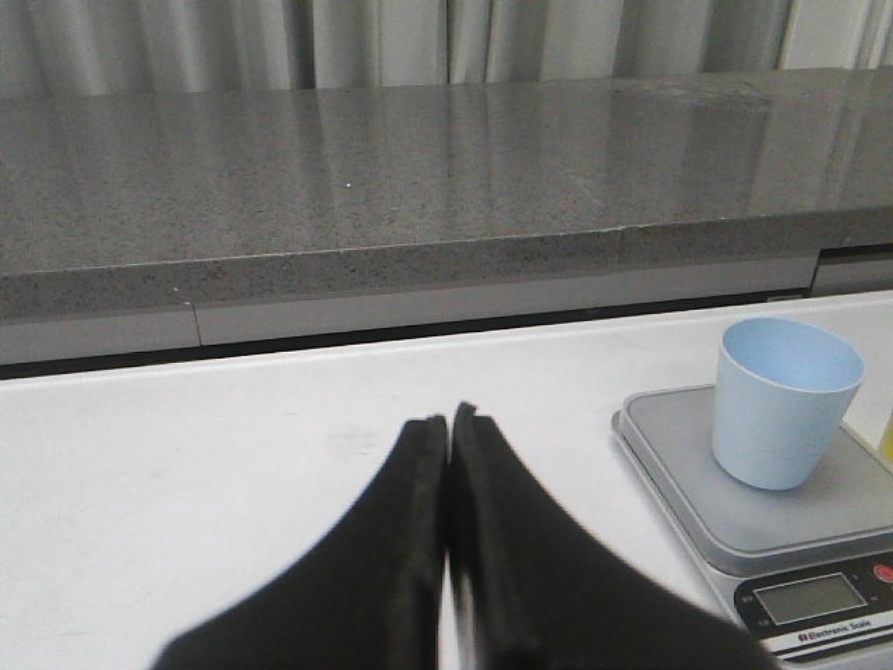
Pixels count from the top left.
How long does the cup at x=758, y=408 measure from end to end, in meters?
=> 0.100
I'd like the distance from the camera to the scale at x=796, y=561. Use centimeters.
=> 37.5
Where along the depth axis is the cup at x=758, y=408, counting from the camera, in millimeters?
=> 378
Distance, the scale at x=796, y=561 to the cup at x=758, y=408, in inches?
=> 3.4
